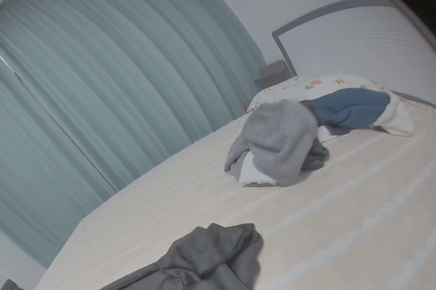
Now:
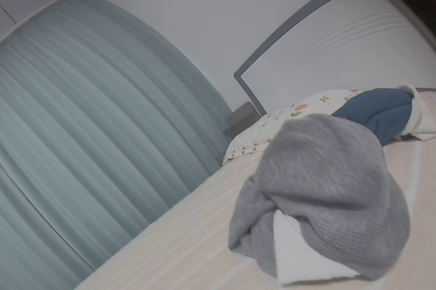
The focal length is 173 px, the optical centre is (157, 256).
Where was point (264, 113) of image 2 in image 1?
[294, 74]
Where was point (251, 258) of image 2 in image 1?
[233, 175]
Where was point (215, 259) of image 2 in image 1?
[214, 176]
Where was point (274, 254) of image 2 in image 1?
[241, 171]
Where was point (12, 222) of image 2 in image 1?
[40, 145]
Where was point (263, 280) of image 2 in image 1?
[234, 184]
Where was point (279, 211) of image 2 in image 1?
[249, 151]
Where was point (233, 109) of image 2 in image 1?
[267, 62]
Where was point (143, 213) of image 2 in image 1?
[164, 143]
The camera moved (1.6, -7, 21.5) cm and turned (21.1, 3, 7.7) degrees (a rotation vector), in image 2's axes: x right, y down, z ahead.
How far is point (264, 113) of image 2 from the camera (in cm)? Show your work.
Same point in image 1: (294, 74)
Lens distortion: too large to triangulate
Estimated depth ≈ 79.2 cm
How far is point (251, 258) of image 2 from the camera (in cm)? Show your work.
Same point in image 1: (233, 175)
Lens distortion: too large to triangulate
Estimated depth ≈ 22.2 cm
